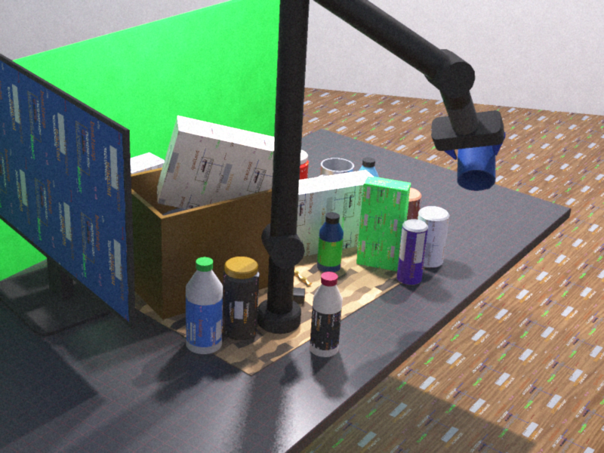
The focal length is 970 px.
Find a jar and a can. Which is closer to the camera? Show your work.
Jar: at (240, 298), depth ≈ 178.1 cm
Can: at (412, 252), depth ≈ 200.0 cm
Depths: 178.1 < 200.0
Answer: jar
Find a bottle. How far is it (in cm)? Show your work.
Position in the image: (204, 309)
Edge pixels: (186, 305), (222, 305)
Size in pixels = 222 - 186 = 36 px
Physical size ≈ 6.5 cm
Distance = focal length * physical size / size in pixels = 970 * 6.5 / 36 = 175.1 cm
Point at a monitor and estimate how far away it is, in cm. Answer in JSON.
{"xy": [65, 204], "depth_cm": 175.2}
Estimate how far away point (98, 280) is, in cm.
173.1
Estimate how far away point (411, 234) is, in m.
1.98
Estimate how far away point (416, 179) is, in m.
2.52
